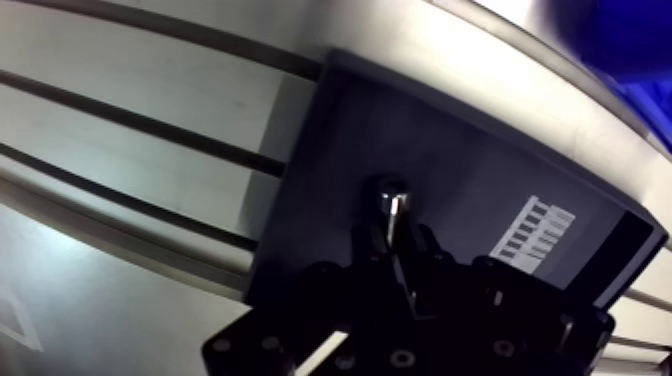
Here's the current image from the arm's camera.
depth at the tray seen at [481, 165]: 165 millimetres
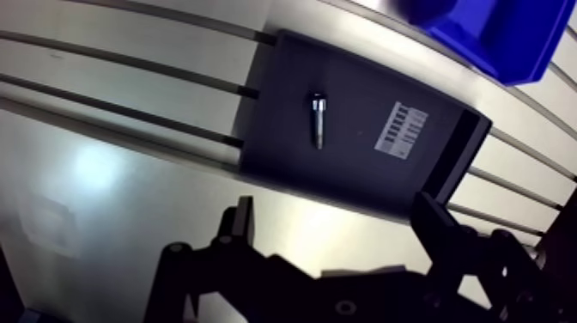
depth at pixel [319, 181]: 317 millimetres
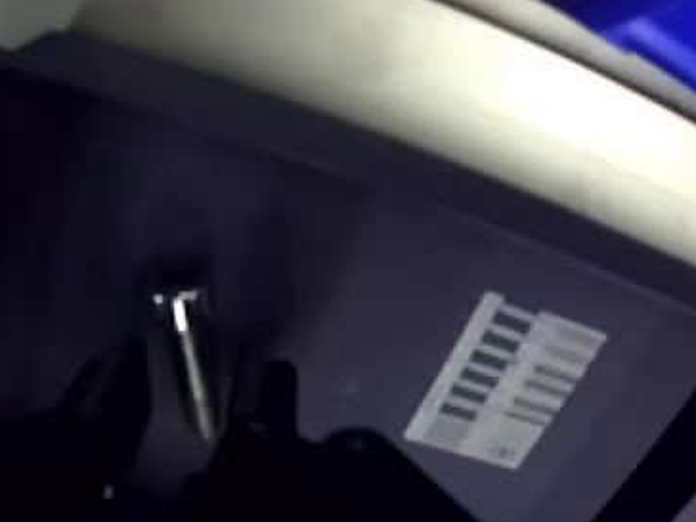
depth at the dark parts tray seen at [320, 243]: 169 millimetres
